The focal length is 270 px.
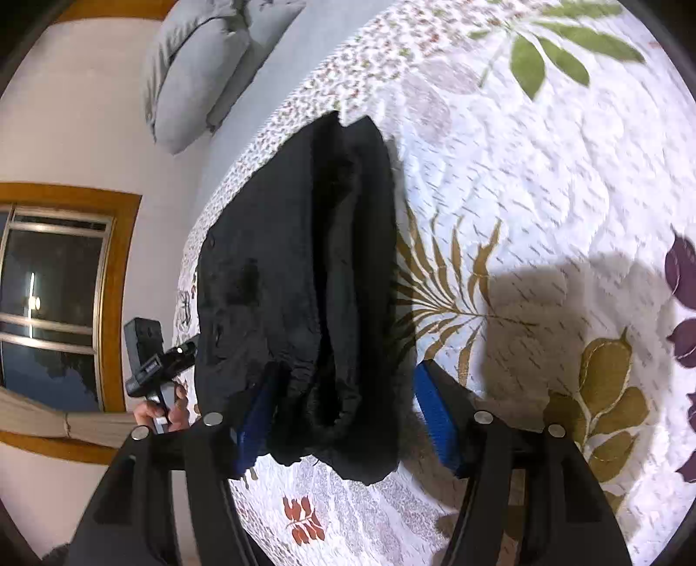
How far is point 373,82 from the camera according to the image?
22.2cm

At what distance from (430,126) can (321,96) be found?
9.50 inches

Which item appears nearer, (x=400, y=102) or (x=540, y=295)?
(x=540, y=295)

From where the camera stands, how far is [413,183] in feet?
0.577

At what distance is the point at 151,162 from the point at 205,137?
17.95 inches

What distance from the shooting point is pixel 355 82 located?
248 mm

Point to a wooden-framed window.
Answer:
(57, 305)

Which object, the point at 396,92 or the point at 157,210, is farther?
the point at 157,210

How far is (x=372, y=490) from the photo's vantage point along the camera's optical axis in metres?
0.156

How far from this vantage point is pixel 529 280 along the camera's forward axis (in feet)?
0.363

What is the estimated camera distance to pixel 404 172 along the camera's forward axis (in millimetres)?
183

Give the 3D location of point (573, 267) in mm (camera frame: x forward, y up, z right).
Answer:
(93, 13, 108)

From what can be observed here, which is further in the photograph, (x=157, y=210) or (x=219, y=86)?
(x=157, y=210)

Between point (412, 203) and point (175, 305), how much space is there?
1613 mm

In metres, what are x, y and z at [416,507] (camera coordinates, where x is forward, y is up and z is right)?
(0.127, -0.137, 0.044)

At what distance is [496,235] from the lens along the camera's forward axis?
125 millimetres

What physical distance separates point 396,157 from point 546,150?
120 millimetres

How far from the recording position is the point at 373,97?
219mm

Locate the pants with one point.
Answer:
(304,283)
